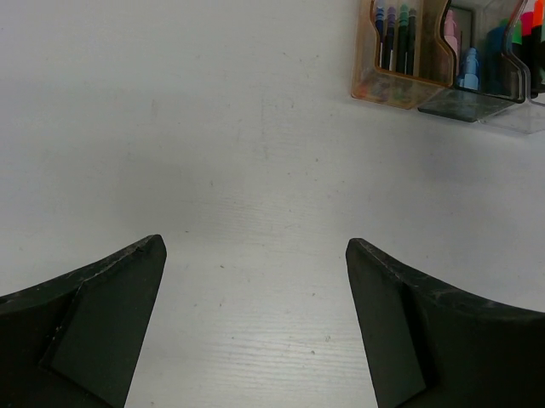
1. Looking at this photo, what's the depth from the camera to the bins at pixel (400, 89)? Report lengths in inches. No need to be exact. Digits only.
13
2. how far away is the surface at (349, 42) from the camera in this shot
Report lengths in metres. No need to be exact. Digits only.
0.38
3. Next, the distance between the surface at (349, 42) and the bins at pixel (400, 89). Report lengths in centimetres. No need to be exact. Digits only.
9
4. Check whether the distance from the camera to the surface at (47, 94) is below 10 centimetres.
No
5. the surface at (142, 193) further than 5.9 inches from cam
Yes
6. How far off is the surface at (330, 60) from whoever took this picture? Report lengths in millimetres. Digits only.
369
